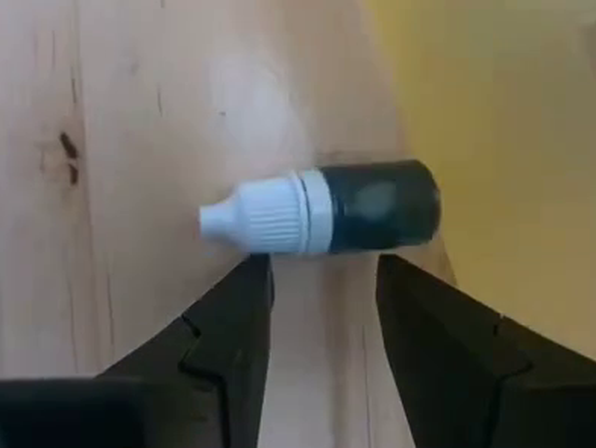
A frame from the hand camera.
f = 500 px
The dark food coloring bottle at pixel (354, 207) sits 0.019 m from the gripper's fingertips.
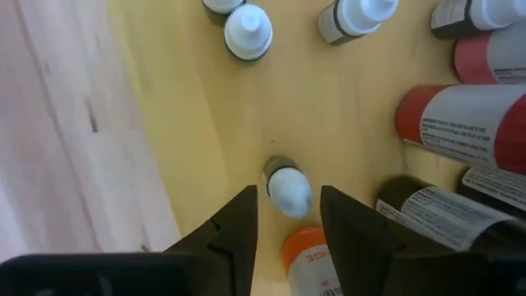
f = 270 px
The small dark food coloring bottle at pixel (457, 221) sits 0.069 m from the gripper's fingertips.
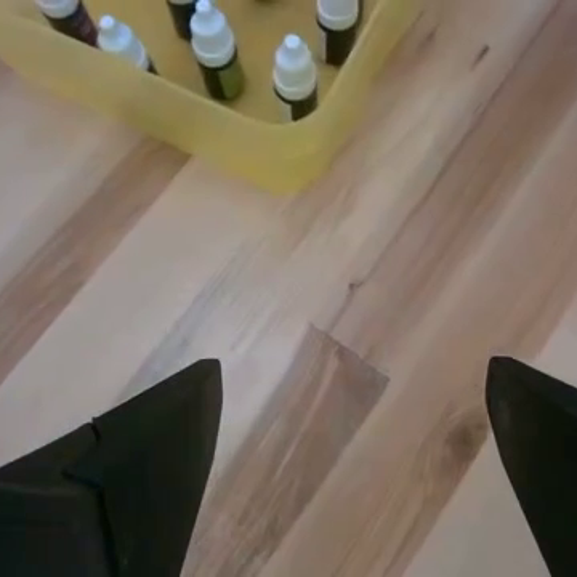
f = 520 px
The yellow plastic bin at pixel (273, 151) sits 0.120 m from the gripper's fingertips.
